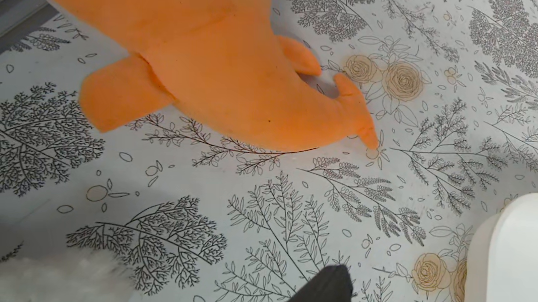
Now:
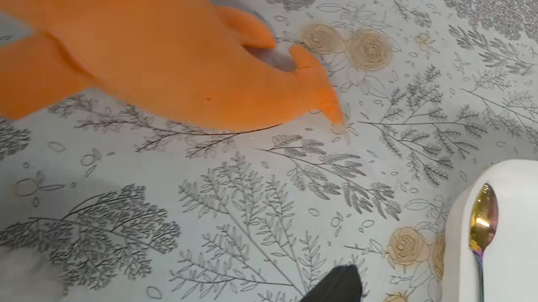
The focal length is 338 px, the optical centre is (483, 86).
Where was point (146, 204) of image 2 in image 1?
[198, 215]
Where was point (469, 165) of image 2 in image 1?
[490, 196]
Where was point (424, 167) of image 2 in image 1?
[448, 196]
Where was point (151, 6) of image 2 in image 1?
[230, 36]
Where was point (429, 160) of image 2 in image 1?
[453, 189]
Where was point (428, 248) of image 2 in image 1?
[450, 275]
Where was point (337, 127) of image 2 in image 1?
[371, 152]
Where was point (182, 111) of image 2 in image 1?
[243, 130]
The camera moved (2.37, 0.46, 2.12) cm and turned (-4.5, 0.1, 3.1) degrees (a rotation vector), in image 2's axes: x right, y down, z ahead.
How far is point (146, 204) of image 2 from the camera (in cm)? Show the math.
In image 1: (198, 215)
Lens distortion: small, but non-square pixels can throw off triangulation
Depth by eye ≈ 21.2 cm
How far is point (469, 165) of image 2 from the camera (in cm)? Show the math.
In image 1: (490, 196)
Lens distortion: small, but non-square pixels can throw off triangulation
Depth by eye ≈ 31.7 cm
